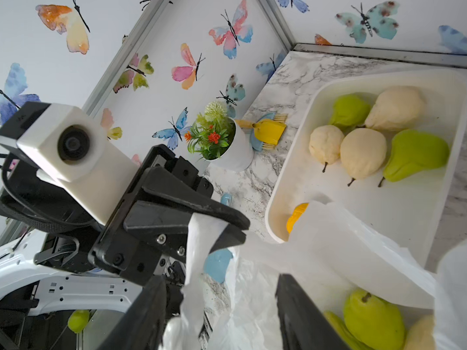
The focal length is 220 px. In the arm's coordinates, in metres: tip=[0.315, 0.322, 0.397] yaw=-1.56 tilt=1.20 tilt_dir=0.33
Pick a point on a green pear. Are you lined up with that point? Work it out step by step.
Green pear: pixel (374, 319)
Going straight down, the gripper lands at: (362, 321)
Error right in the image ≈ 0.014 m
Error up in the image ≈ 0.002 m
Image right, in the arm's axes = (cos(yaw), sin(yaw)) = (cos(-1.56), sin(-1.56)) = (0.011, -1.000)
Image up, in the arm's axes = (-sin(yaw), cos(yaw)) = (1.000, 0.011)
Move = error right × image right + error up × image up = 0.014 × (0.011, -1.000) + 0.002 × (1.000, 0.011) = (0.002, -0.014) m
Target = tip + move = (0.315, 0.322) + (0.002, -0.014) = (0.317, 0.308) m
Distance to move = √(0.002² + (-0.014)²) = 0.014 m
Lined up (within 0.02 m)? 0.014 < 0.02, so yes
